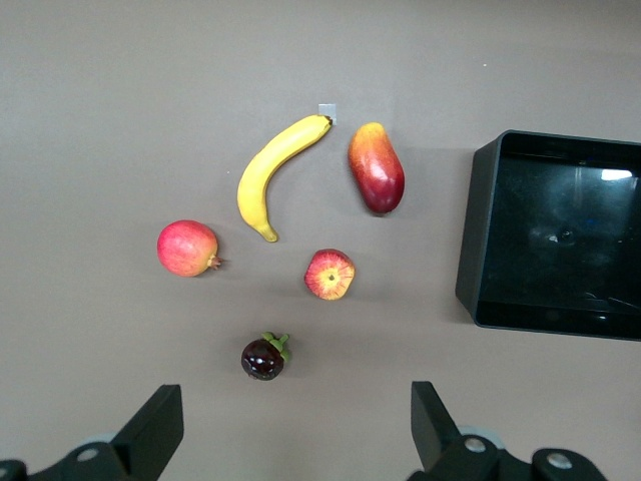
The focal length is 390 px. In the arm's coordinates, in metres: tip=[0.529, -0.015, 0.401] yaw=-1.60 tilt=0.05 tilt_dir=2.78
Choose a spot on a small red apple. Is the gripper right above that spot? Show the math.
Small red apple: at (331, 273)
Spot straight below the gripper: (320, 254)
Gap right in the image ≈ 0.014 m
Gap up in the image ≈ -0.023 m
Image right, in the arm's axes = (cos(yaw), sin(yaw)) = (cos(-1.60), sin(-1.60)) = (-0.029, -1.000)
Image up, in the arm's axes = (-sin(yaw), cos(yaw)) = (1.000, -0.029)
Move = gap right × image right + gap up × image up = 0.014 × (-0.029, -1.000) + (-0.023) × (1.000, -0.029) = (-0.023, -0.013) m
Target = tip + move = (0.529, -0.015) + (-0.023, -0.013) = (0.506, -0.028) m
Distance to move = √((-0.023)² + (-0.013)²) = 0.026 m
Lined up (within 0.02 m)? 0.026 ≥ 0.02, so no
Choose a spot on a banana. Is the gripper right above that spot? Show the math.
Banana: at (307, 130)
Spot straight below the gripper: (320, 254)
Gap right in the image ≈ -0.013 m
Gap up in the image ≈ 0.165 m
Image right, in the arm's axes = (cos(yaw), sin(yaw)) = (cos(-1.60), sin(-1.60)) = (-0.029, -1.000)
Image up, in the arm's axes = (-sin(yaw), cos(yaw)) = (1.000, -0.029)
Move = gap right × image right + gap up × image up = -0.013 × (-0.029, -1.000) + 0.165 × (1.000, -0.029) = (0.165, 0.008) m
Target = tip + move = (0.529, -0.015) + (0.165, 0.008) = (0.694, -0.007) m
Distance to move = √(0.165² + 0.008²) = 0.165 m
Lined up (within 0.02 m)? 0.165 ≥ 0.02, so no
